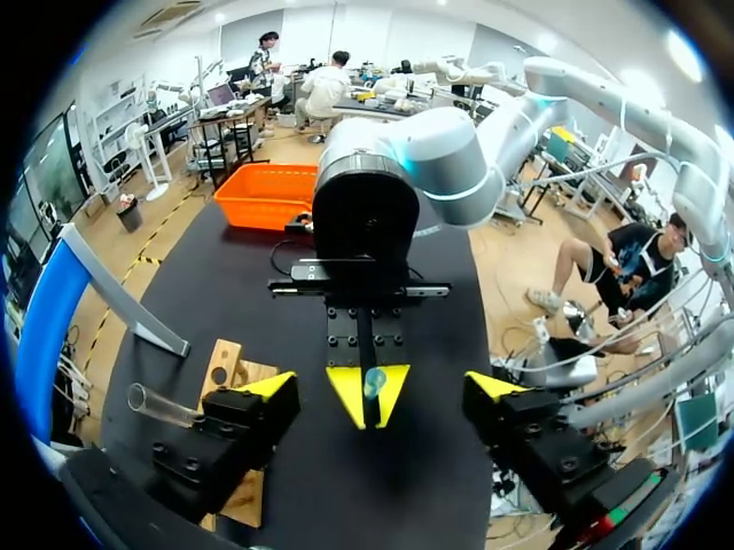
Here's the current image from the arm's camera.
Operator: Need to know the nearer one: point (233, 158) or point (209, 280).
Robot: Point (209, 280)
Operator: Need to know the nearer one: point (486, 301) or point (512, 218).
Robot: Point (486, 301)
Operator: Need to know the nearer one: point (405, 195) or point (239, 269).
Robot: Point (405, 195)
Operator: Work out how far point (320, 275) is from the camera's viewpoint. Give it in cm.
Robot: 16.5 cm
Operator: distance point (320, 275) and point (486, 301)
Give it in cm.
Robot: 145.2 cm
